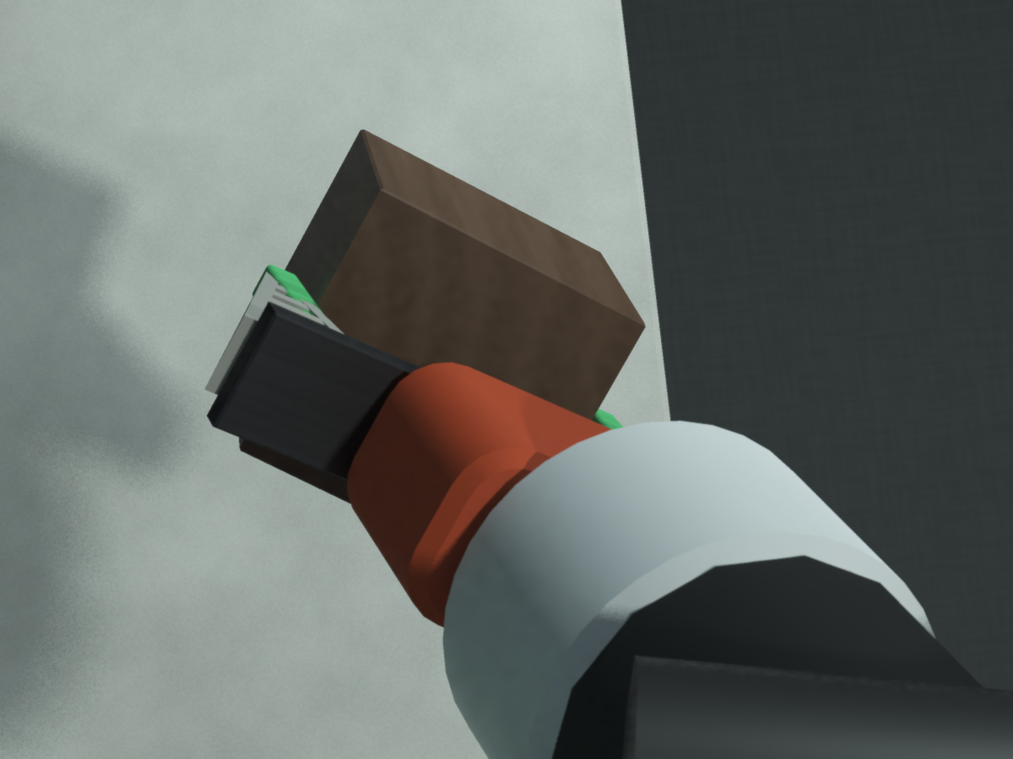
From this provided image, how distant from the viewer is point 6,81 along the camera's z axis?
881 mm

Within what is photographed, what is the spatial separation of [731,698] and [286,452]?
0.153 m

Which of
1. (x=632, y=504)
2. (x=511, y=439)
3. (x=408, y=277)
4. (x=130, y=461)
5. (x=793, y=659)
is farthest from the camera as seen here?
(x=130, y=461)

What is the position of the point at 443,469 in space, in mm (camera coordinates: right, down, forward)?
(-10, 15, 458)

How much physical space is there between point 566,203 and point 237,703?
187mm

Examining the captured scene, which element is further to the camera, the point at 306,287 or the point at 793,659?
the point at 306,287

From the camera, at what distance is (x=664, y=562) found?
0.413 metres

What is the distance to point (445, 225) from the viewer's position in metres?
0.537

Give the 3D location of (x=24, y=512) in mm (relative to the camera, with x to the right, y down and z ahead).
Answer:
(-147, 41, 844)

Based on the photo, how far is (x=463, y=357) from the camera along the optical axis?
545 millimetres

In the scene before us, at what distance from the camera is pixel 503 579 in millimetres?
438

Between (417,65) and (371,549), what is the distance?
15.8 cm

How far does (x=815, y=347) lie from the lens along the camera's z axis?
1.634 metres

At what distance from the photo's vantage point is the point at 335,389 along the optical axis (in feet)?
1.592

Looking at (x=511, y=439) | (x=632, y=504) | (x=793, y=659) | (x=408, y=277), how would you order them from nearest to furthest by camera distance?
(x=793, y=659), (x=632, y=504), (x=511, y=439), (x=408, y=277)

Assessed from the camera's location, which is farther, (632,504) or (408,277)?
(408,277)

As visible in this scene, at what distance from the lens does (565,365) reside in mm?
548

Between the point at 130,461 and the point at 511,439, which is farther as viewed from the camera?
the point at 130,461

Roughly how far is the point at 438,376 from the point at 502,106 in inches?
15.98

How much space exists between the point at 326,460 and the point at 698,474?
83 millimetres

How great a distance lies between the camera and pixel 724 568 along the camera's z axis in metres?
0.412

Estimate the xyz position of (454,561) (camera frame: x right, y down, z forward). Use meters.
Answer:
(-0.009, 0.030, 0.456)

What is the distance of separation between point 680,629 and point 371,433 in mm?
101
